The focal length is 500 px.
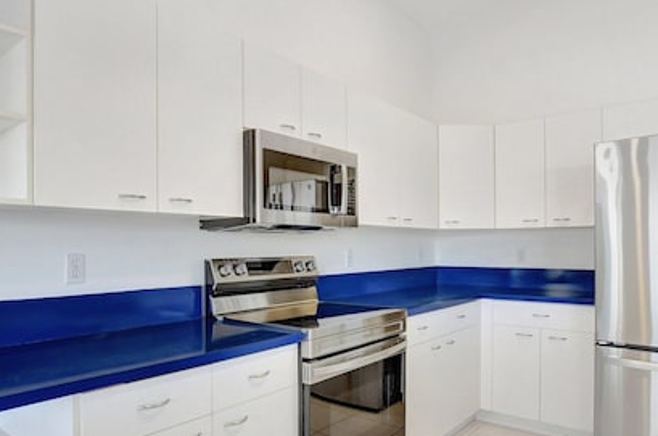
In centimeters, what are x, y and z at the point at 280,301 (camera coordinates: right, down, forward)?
(-25, 43, 254)

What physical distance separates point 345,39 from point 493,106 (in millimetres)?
1424

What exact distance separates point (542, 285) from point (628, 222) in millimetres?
1153

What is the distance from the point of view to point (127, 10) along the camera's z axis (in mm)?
1730

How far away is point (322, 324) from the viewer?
207 centimetres

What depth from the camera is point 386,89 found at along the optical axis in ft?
12.5

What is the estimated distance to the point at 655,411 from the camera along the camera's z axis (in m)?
2.62

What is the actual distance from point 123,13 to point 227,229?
971mm

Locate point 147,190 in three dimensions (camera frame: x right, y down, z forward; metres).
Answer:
(-0.65, -0.10, 1.76)

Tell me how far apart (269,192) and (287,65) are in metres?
0.65

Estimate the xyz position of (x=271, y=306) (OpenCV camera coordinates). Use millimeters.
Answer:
(-295, 448, 2473)

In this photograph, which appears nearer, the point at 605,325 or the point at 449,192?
the point at 605,325

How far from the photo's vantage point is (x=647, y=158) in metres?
2.68

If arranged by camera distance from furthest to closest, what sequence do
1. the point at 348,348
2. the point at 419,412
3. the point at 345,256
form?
the point at 345,256
the point at 419,412
the point at 348,348

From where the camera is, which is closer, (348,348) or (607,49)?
(348,348)

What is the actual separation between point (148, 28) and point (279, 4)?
1278 mm

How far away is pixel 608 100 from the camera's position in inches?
143

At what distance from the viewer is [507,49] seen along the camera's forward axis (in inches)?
159

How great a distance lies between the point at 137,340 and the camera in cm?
175

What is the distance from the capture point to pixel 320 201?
247 centimetres

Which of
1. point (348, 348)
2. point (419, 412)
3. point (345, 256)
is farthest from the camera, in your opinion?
point (345, 256)

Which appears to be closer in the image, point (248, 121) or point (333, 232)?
point (248, 121)

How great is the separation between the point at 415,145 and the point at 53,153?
2.44 meters
